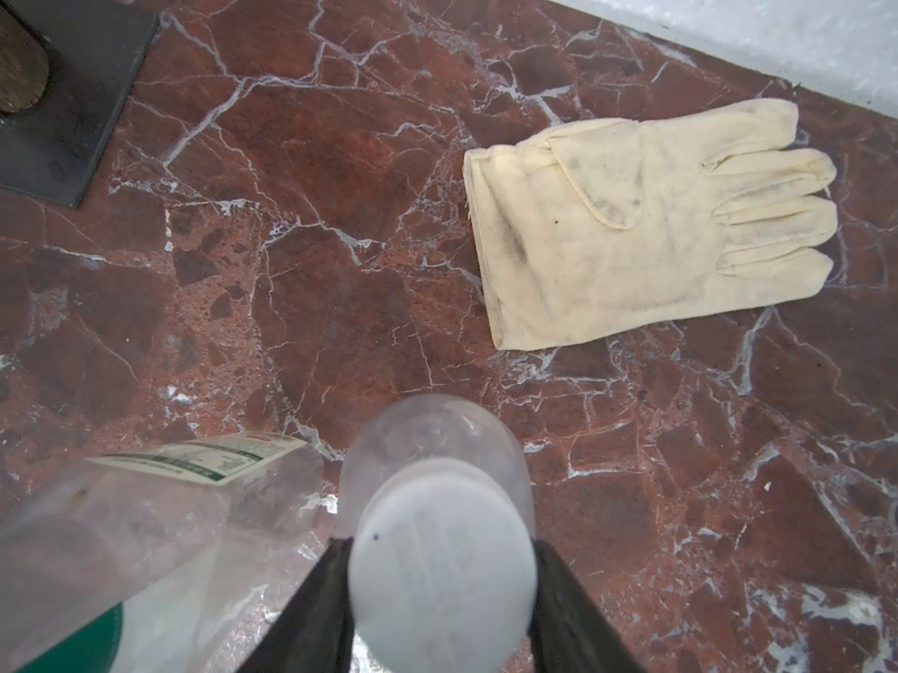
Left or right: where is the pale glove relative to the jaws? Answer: right
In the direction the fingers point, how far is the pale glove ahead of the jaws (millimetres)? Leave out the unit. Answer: 205
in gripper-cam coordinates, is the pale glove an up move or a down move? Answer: up
